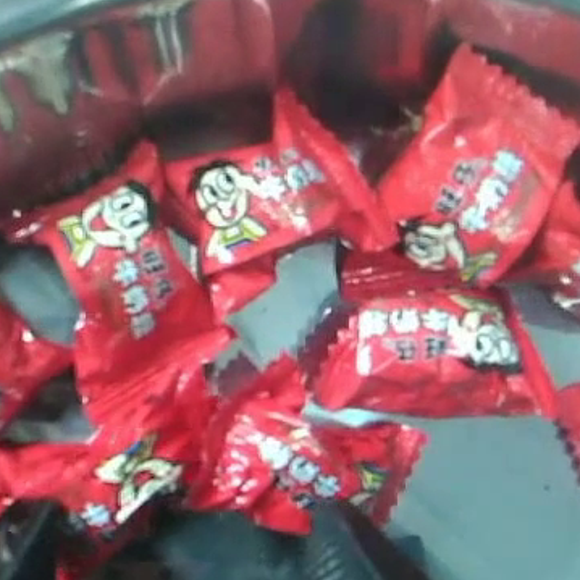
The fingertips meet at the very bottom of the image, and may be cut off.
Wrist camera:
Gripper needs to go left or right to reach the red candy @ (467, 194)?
right
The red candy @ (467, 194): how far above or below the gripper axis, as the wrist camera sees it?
up by 4.9 cm
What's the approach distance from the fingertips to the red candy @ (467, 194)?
approximately 3.0 cm
